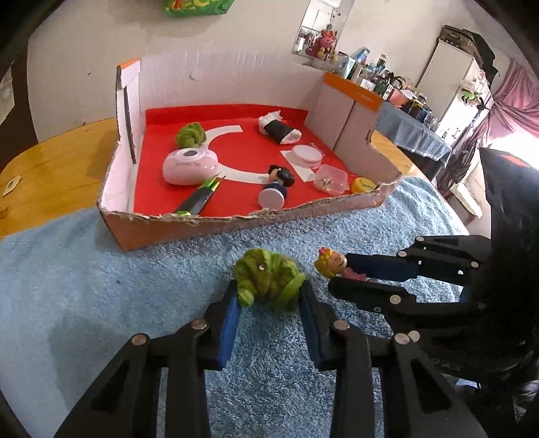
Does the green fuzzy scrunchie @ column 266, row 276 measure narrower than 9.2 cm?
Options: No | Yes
Yes
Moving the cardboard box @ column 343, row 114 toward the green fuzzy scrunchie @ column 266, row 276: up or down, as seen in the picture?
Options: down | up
down
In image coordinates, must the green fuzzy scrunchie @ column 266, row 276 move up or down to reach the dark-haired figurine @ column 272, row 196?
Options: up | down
up
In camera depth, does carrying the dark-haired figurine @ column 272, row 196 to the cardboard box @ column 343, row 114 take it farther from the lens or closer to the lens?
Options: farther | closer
farther
